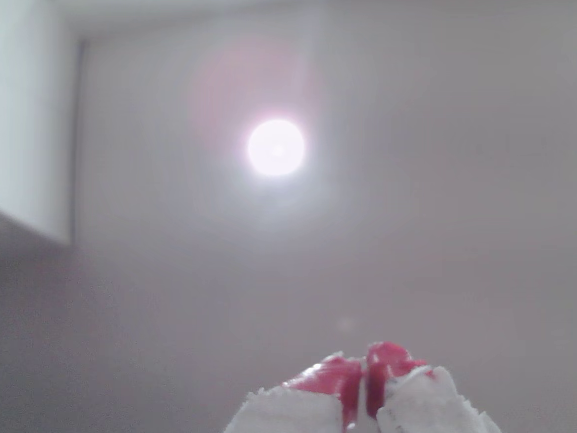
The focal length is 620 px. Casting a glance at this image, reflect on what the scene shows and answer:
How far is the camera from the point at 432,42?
6.419ft

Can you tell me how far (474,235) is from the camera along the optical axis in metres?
1.801

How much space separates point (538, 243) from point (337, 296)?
64.7cm

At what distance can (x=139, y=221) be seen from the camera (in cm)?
201.9

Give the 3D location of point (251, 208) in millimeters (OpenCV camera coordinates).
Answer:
(-117, -27, 1951)

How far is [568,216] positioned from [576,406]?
60.7cm

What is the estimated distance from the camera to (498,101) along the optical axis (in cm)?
187.3

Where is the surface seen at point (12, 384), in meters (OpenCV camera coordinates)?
(-1.031, 0.610, 1.972)

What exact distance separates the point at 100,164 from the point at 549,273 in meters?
1.554

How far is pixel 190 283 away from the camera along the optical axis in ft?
6.372

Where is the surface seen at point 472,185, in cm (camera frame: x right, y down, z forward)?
(56.9, -10.0, 183.4)

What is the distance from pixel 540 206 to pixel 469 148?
291 millimetres

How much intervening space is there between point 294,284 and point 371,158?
46.0cm

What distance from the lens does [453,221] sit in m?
1.823

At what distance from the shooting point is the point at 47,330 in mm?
1995

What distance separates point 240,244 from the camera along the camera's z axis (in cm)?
193.7

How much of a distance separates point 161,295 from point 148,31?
3.254ft

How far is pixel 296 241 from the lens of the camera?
1901mm
